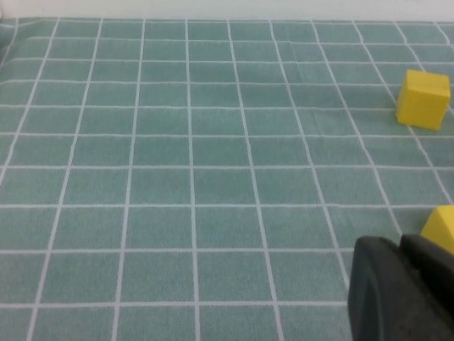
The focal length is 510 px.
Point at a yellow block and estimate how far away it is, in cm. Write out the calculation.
Position in the image: (425, 92)
Edge pixels: (418, 126), (428, 73)
Size in the image = √((428 - 418)² + (126 - 73)²) = 54 px
Actual size ≈ 4.8 cm
Depth = focal length × actual size / size in the image = 510 × 4.8 / 54 = 45.3 cm
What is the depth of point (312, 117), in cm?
47.1
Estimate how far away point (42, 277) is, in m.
0.33
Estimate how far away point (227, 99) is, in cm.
48.9
